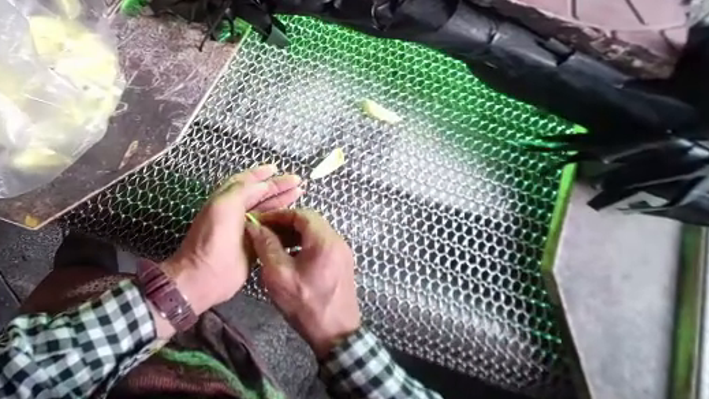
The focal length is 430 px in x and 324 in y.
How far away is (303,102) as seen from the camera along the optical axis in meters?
0.50

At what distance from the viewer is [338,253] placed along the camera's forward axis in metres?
0.39

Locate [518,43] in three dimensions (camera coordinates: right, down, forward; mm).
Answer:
(145, -183, 402)

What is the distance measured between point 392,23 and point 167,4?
228 millimetres

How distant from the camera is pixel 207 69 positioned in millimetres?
429

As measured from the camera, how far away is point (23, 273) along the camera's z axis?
1076 mm

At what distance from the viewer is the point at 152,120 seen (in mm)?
411

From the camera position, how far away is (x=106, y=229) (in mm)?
427

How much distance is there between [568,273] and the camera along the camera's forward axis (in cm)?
56.8

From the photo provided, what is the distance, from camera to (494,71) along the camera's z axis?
1.460 feet

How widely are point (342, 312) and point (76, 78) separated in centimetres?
34.9

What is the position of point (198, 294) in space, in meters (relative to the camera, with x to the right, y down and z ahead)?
(-0.113, 0.090, 0.330)

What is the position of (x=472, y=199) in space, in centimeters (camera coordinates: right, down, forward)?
(12.9, -0.8, 57.6)

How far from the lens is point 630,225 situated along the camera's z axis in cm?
61.1
